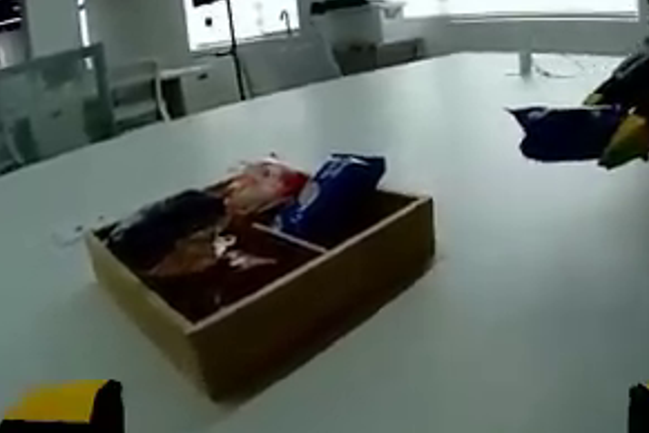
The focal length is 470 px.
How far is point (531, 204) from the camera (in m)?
0.423
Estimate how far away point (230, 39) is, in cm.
388.8
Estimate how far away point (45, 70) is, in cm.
110.2
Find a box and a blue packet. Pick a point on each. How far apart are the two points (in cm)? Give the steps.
Box: at (233, 349), depth ~ 22.4 cm
Blue packet: at (346, 177), depth ~ 35.8 cm
Offset in the image plane ~ 10.3 cm
Depth offset = 35.8 - 22.4 = 13.4 cm
Distance = sqrt(offset in the image plane**2 + depth offset**2) = sqrt(10.3**2 + 13.4**2) = 16.9 cm
